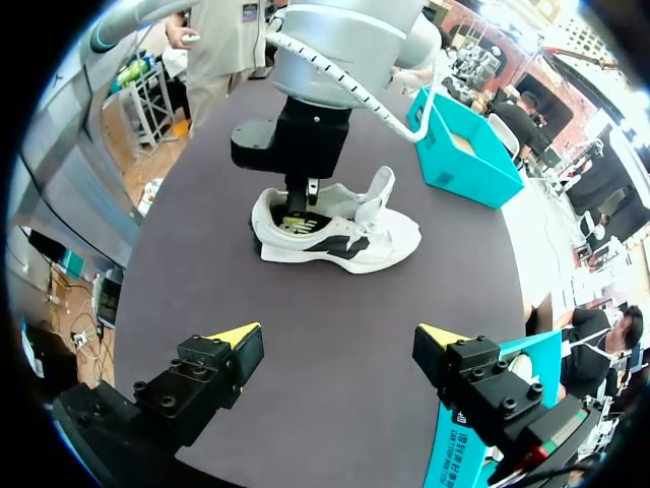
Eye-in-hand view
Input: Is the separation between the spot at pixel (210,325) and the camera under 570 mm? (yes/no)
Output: yes
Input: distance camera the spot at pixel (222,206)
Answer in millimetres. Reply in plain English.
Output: Around 366 mm.
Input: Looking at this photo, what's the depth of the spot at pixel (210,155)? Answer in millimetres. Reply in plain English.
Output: About 409 mm.
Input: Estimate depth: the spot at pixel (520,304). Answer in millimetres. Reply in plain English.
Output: Roughly 431 mm from the viewpoint.
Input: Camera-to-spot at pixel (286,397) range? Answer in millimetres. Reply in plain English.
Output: About 265 mm from the camera.
